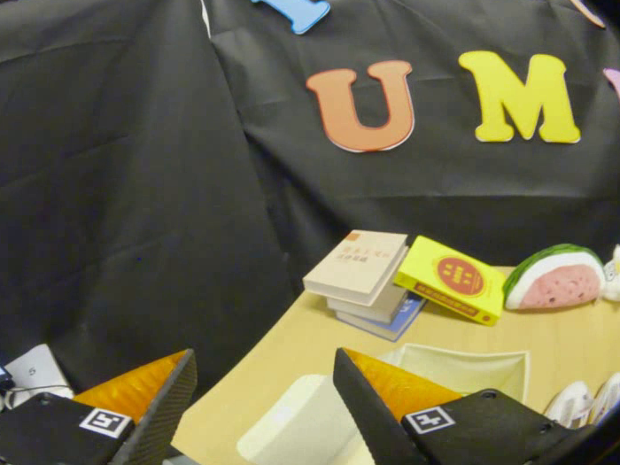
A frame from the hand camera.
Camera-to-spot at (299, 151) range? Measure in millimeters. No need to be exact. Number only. 924
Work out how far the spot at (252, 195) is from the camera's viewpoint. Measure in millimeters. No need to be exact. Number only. 983
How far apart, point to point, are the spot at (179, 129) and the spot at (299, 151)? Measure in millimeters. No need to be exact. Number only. 403
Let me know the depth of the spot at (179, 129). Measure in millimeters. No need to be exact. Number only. 759
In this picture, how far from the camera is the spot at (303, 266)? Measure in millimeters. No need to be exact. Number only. 1124
